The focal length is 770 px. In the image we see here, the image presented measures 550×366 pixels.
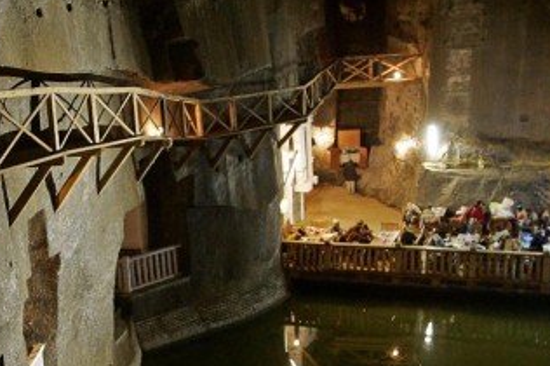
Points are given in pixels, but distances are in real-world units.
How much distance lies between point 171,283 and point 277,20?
275 inches

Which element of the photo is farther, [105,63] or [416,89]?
[416,89]

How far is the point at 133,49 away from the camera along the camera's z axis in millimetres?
14377

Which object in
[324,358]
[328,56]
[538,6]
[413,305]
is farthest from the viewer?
[328,56]

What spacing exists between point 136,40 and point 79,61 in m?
2.93

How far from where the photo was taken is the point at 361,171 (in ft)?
91.7

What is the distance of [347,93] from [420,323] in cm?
1289

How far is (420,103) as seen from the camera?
2383cm

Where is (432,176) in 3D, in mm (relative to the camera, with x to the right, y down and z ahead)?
(4351, -107, 22747)

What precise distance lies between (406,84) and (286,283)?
354 inches

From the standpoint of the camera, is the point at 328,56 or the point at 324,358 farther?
the point at 328,56

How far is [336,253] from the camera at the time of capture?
19.0 meters

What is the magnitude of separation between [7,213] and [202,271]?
27.1 ft

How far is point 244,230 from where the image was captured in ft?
55.5

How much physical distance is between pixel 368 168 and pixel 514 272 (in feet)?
33.5

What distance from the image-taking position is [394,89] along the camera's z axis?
25909 mm

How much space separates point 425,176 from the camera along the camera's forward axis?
22.9 metres

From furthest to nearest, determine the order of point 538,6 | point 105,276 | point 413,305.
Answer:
point 538,6 > point 413,305 > point 105,276

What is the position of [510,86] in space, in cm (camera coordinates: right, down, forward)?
(615, -249, 2200)

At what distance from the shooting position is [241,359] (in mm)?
15031

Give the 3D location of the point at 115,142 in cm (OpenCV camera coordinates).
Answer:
(-196, -50, 933)

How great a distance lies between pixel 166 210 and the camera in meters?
16.1

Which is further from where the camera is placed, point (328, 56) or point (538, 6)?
point (328, 56)
